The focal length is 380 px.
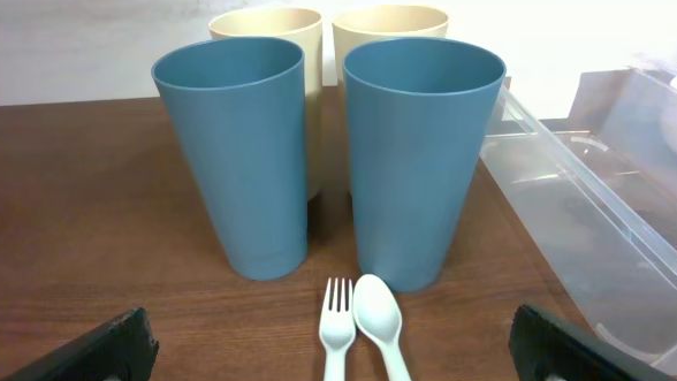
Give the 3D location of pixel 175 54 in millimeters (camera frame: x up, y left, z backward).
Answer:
(86, 103, -235)

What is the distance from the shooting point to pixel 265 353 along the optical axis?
0.253 meters

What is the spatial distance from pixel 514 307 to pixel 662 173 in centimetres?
23.8

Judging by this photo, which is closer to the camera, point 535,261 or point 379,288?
point 379,288

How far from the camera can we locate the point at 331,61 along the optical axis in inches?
23.21

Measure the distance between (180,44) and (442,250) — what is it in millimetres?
491

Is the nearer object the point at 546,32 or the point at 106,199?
the point at 106,199

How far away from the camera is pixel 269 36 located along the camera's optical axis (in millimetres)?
254

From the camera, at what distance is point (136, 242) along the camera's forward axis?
13.41 inches

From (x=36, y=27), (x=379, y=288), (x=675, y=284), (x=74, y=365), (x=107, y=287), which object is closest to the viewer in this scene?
(x=74, y=365)

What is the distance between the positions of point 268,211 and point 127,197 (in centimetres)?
22.3

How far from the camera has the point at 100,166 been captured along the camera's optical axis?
0.444 m

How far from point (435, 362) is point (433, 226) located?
90 mm

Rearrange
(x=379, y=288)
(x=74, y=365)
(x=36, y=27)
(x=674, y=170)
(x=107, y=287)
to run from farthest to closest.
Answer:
(x=36, y=27)
(x=674, y=170)
(x=107, y=287)
(x=379, y=288)
(x=74, y=365)

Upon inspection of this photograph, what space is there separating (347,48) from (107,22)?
0.434 m

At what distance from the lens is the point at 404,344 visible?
25.5 cm

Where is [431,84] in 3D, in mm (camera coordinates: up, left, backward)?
(72, -63, -256)

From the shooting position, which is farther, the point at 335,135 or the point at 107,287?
the point at 335,135

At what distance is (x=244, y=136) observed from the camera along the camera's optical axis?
0.213m

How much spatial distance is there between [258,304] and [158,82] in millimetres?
172

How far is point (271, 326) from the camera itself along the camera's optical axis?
26.9 cm

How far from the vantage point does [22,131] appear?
0.519 metres

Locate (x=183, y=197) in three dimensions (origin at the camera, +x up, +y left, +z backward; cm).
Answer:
(-0.7, 16.2, -39.1)
